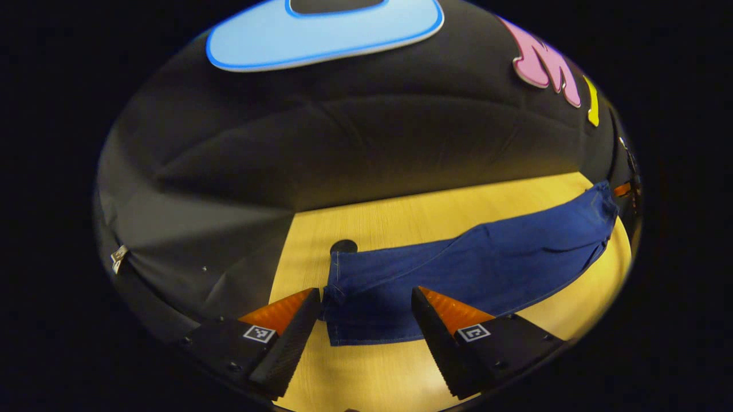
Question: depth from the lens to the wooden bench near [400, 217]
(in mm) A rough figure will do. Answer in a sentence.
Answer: Along the camera's viewing axis, the wooden bench near [400, 217] is 407 millimetres out.

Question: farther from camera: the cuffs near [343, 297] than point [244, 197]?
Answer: no

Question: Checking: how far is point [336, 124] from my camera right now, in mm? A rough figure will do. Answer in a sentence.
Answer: From the viewpoint of this photo, point [336, 124] is 221 millimetres away.

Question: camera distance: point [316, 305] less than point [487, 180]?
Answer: yes

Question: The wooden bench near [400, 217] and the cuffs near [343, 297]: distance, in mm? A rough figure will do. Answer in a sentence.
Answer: The straight-line distance between the wooden bench near [400, 217] and the cuffs near [343, 297] is 231 millimetres.

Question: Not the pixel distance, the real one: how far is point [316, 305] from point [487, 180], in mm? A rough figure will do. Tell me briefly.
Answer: The 3D distance between point [316, 305] and point [487, 180] comes to 462 millimetres.

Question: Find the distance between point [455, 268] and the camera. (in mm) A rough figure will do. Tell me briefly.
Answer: The range from the camera to point [455, 268] is 273 millimetres.

